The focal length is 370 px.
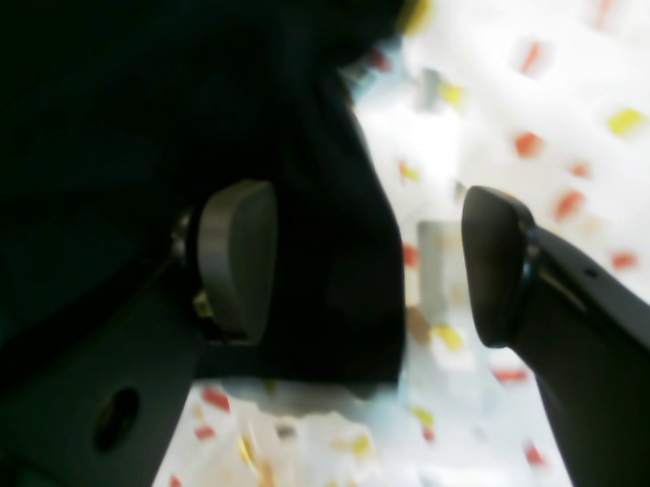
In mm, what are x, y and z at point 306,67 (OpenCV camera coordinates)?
(-5, -52, 111)

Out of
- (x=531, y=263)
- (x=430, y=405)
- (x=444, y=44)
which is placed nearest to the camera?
(x=531, y=263)

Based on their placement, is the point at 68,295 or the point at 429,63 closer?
the point at 429,63

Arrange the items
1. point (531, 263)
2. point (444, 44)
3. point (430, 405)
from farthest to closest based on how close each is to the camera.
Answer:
point (430, 405) > point (444, 44) > point (531, 263)

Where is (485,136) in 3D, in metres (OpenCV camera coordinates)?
(0.053, -0.035, 0.117)

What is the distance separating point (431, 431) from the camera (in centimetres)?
14.5

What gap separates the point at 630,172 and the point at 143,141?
0.16m

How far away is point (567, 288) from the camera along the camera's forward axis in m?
0.07

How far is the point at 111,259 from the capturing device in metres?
0.14

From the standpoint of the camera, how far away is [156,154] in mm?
128

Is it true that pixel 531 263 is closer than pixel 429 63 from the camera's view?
Yes

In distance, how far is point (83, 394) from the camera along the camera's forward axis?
0.196 ft

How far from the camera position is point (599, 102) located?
0.351ft

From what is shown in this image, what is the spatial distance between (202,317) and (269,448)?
0.10 m

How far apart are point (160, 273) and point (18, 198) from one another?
0.10 metres

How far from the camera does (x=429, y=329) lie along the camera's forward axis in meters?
0.14

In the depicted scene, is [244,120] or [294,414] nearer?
[244,120]

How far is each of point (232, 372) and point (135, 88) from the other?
0.11 meters

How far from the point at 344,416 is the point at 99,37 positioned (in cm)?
15.9

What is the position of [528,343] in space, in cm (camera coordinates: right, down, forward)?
(4.5, 2.2, 7.8)

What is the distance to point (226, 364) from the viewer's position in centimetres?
15.8

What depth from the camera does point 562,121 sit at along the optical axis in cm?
11.1

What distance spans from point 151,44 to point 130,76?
0.01m
